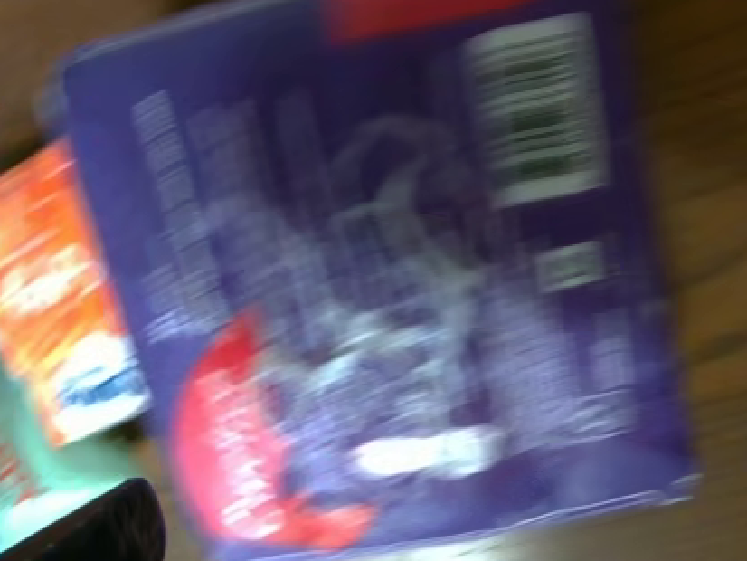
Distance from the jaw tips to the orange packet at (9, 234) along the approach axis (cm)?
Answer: 7.2cm.
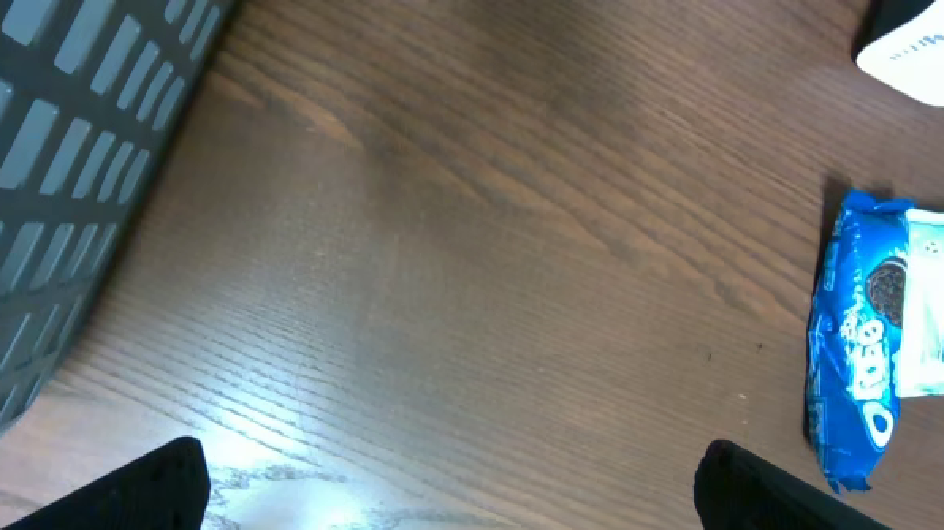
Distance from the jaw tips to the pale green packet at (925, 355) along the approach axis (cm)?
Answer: 21.8cm.
